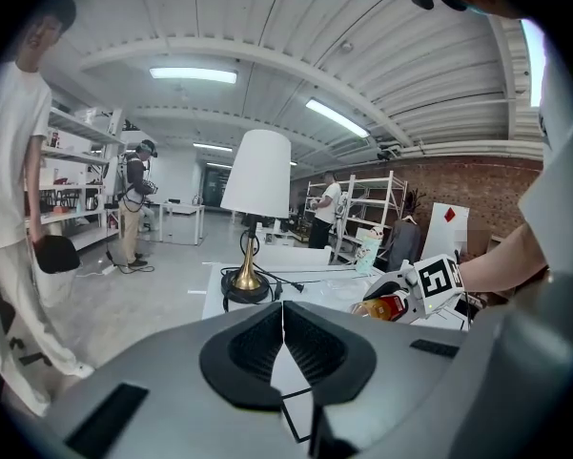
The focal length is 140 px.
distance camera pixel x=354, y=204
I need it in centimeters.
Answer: 352.8 centimeters.
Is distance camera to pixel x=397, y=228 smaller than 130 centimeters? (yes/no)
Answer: No.
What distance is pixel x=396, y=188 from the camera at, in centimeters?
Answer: 256.3 centimeters.
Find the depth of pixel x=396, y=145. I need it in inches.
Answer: 86.8 inches.
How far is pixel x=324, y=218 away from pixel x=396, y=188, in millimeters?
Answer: 1780 millimeters.
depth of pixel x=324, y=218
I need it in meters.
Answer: 2.415 meters.
